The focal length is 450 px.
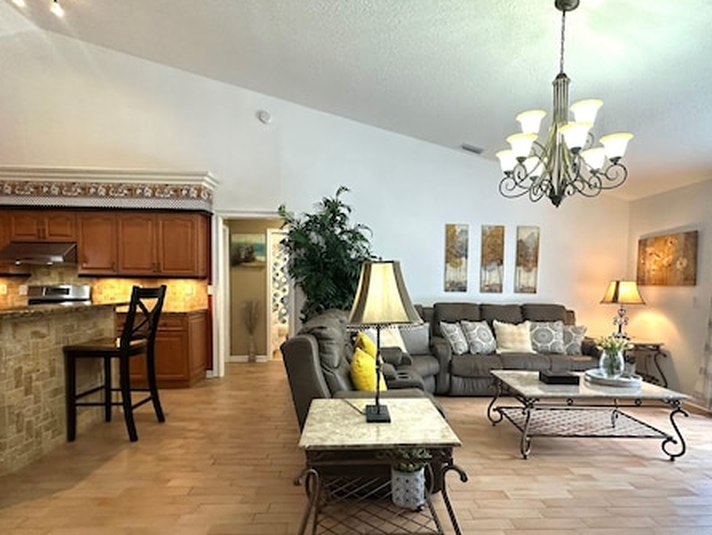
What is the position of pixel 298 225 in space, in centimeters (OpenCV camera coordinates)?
(-71, -51, 579)

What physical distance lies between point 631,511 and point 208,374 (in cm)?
502

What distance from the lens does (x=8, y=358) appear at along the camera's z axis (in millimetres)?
3008

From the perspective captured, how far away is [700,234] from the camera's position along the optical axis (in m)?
4.78

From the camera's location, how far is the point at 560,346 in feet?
17.3

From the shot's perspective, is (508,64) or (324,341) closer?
(324,341)

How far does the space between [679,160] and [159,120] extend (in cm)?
600

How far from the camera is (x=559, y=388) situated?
11.3ft

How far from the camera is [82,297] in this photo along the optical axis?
5.45 meters

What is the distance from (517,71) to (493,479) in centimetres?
308

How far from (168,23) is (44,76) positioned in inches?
95.7

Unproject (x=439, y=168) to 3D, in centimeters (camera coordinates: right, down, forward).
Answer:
(113, -129, 619)

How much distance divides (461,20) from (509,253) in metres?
3.50

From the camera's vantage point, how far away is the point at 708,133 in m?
3.83

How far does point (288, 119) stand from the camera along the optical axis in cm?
618

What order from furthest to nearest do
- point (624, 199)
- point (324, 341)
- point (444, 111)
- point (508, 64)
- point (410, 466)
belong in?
point (624, 199) > point (444, 111) > point (508, 64) > point (324, 341) > point (410, 466)

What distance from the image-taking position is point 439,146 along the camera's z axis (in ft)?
20.3

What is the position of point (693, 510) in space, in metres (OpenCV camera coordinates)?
(1.94, 1.39, 2.41)

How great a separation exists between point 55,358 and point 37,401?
0.36 m

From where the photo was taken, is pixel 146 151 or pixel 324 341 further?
pixel 146 151

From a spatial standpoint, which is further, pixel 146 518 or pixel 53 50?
pixel 53 50

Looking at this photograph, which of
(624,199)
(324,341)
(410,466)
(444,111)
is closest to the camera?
(410,466)

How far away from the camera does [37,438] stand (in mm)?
3227
